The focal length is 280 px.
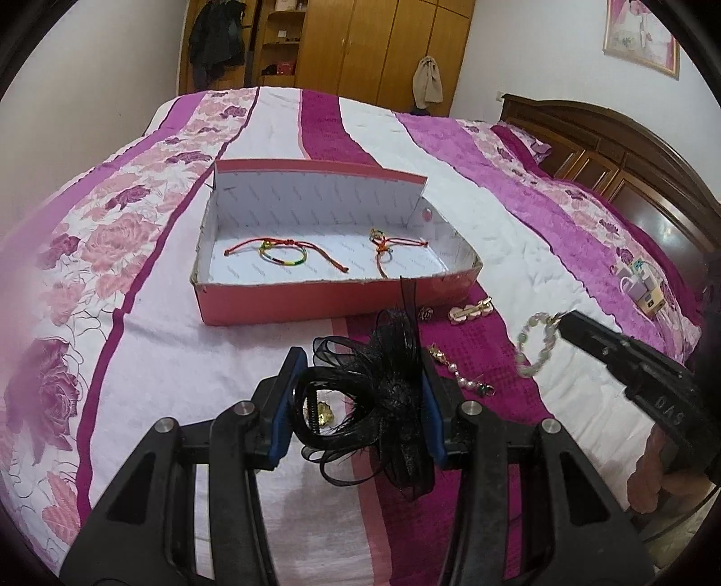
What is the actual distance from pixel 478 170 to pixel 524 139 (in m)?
0.853

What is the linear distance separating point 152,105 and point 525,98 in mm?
3088

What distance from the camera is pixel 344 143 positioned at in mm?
737

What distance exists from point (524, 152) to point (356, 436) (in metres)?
1.664

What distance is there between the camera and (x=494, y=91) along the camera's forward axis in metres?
1.665

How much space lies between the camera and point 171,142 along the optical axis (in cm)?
57.9

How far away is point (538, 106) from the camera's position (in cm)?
123.0

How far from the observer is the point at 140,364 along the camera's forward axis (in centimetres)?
15.6

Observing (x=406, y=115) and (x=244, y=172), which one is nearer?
(x=244, y=172)

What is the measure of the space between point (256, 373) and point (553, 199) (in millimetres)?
1112

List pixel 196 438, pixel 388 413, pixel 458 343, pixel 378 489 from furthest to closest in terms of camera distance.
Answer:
pixel 458 343, pixel 378 489, pixel 388 413, pixel 196 438

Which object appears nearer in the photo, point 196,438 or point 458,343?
point 196,438

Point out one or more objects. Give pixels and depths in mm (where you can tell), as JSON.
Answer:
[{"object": "pale green bead bracelet", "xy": [536, 345]}, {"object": "wooden headboard", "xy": [631, 148]}, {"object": "gold hair clip", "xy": [471, 310], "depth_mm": 266}, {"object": "pink box", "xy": [315, 301], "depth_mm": 211}]

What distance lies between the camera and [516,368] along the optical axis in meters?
0.222

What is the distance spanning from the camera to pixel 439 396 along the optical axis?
0.271 ft

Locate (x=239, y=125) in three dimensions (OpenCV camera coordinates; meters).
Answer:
(-0.388, -0.541, 0.756)

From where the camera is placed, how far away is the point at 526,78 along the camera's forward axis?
1311mm

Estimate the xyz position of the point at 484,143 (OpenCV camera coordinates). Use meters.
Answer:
(0.668, -0.744, 1.183)
